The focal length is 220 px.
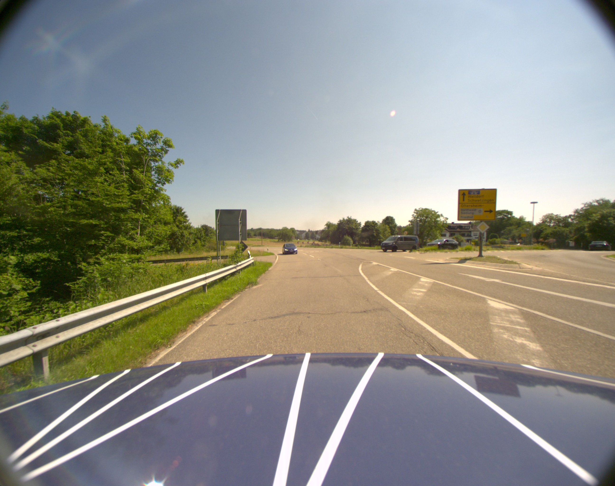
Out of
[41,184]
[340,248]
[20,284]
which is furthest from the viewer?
[340,248]

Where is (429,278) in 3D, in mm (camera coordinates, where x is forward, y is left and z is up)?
(8479, -4728, -1304)

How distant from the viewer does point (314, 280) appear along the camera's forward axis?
9146mm

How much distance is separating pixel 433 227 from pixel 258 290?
201 ft

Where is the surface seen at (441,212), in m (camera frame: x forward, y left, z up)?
(57.17, -35.28, 8.72)

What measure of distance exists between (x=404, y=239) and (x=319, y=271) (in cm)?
1765

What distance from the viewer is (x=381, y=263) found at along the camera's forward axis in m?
14.2

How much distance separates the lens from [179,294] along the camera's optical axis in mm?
5071

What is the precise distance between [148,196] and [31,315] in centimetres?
725

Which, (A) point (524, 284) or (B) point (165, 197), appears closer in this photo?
(A) point (524, 284)

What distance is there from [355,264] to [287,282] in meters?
6.04

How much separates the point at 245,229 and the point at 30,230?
860cm

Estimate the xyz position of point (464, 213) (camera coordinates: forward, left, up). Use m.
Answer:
(13.72, -9.92, 2.03)

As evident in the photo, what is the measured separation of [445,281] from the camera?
8.02 metres

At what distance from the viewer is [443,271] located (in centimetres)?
999

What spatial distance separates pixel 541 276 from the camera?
803 centimetres

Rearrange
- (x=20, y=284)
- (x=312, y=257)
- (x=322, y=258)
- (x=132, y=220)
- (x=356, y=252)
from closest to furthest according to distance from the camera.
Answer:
(x=20, y=284), (x=132, y=220), (x=322, y=258), (x=312, y=257), (x=356, y=252)

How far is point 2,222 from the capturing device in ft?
22.6

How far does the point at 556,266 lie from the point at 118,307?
17176mm

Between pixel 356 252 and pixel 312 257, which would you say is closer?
pixel 312 257

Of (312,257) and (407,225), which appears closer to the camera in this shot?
(312,257)

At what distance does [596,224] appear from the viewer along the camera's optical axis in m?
46.5

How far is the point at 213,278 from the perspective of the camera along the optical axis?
682 centimetres
